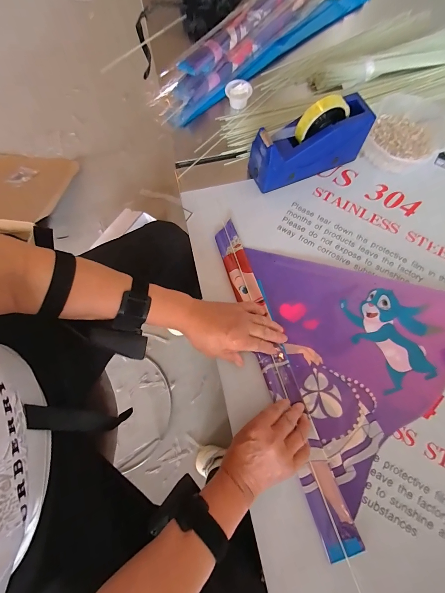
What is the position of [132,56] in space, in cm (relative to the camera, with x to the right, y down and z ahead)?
(-32.9, -87.6, 102.5)

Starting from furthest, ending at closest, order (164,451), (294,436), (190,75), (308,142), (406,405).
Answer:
(164,451)
(190,75)
(308,142)
(406,405)
(294,436)

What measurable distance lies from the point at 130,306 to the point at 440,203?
1.911 feet

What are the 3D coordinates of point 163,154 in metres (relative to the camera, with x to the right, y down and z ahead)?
(-0.219, -0.529, 1.049)

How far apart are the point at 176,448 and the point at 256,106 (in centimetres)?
88.2

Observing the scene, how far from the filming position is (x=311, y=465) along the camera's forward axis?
1.301 feet

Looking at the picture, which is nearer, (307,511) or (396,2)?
(307,511)

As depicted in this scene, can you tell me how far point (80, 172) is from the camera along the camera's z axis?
1.04 m

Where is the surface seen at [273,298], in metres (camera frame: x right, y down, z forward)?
(0.086, 0.004, 0.473)

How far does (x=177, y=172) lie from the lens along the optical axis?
0.55 metres

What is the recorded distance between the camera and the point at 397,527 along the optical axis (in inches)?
14.69

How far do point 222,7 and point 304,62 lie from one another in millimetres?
218

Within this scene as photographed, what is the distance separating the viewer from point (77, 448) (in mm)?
389

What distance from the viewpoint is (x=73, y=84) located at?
120.9cm

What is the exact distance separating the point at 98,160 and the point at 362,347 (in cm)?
108.0

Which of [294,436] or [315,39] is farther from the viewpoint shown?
[315,39]

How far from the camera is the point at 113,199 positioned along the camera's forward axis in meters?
1.04

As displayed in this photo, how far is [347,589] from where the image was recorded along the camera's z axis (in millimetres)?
355

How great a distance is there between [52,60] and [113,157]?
1.983ft

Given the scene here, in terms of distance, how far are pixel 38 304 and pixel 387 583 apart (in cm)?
54.8

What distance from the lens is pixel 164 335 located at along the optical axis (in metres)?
0.89

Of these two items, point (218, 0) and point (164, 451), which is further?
point (164, 451)

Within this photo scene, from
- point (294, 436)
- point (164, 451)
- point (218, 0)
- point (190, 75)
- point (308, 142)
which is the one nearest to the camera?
point (294, 436)
